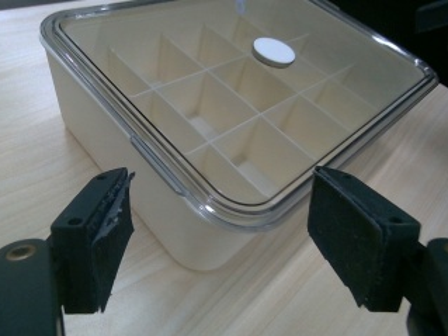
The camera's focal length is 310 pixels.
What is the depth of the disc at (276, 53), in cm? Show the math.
True size ≈ 3.4 cm
Edges: (253, 46), (294, 59)
Size in the image = √((294 - 253)² + (59 - 46)²) = 43 px
Distance = focal length · true size / size in the image = 310 · 3.4 / 43 = 24.5 cm
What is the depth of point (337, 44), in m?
0.334
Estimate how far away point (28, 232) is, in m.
0.196
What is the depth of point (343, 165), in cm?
17.7
